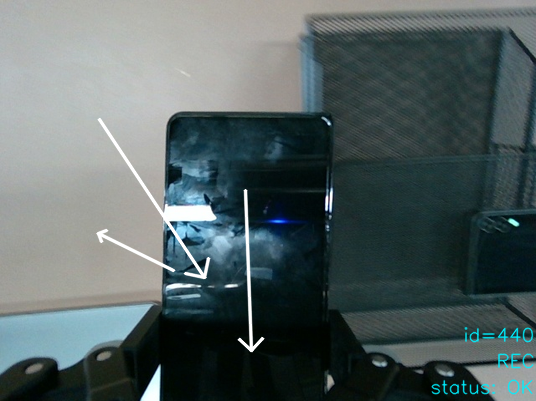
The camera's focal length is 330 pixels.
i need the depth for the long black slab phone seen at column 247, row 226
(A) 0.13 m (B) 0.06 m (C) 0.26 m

(A)

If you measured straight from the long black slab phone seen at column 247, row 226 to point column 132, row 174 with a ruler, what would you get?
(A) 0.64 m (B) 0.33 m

(B)

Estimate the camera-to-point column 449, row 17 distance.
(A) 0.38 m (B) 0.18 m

(A)

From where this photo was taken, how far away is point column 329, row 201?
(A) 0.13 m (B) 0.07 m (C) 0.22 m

(A)

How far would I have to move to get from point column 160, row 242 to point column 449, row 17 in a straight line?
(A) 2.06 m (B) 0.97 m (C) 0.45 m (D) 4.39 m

(C)

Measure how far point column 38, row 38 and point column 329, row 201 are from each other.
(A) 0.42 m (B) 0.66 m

(A)

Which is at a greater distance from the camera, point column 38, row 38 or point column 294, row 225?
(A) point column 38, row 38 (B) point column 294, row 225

(A)

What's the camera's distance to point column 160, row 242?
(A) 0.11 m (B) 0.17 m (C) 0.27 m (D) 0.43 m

(D)

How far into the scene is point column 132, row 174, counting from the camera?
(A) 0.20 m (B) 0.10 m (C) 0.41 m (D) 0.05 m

(C)

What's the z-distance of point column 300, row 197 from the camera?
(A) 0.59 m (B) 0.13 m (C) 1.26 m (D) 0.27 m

(B)

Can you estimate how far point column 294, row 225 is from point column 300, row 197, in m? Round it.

0.01 m

